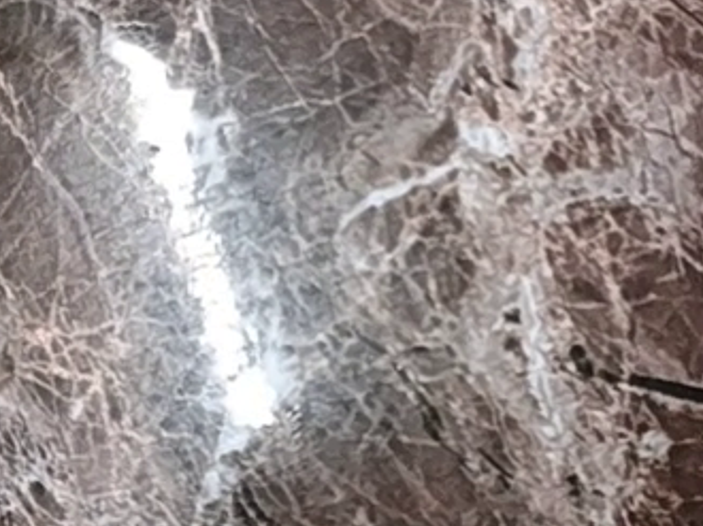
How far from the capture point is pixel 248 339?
0.108m

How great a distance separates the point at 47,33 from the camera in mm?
113

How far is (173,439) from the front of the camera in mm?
111

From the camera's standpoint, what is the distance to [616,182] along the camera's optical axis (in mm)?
99

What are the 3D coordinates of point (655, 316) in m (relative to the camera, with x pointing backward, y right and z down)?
(-0.099, 0.044, 0.007)

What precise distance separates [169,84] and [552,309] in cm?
6.7

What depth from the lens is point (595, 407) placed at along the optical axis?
3.95 inches

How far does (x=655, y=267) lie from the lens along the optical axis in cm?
9.8

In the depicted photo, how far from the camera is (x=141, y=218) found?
0.363 feet

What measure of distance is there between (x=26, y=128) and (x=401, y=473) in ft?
0.271

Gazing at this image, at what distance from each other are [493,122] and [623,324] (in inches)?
1.36

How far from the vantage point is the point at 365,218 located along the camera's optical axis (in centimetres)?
10.5

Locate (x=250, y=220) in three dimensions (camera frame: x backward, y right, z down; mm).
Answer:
(-108, -15, -6)

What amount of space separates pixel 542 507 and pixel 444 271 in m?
0.038

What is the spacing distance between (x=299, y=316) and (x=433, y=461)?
0.029m

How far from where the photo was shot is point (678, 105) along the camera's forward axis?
9.7 cm

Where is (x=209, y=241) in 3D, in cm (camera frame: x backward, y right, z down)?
(-10.9, -2.1, -0.3)

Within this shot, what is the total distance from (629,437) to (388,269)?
43mm
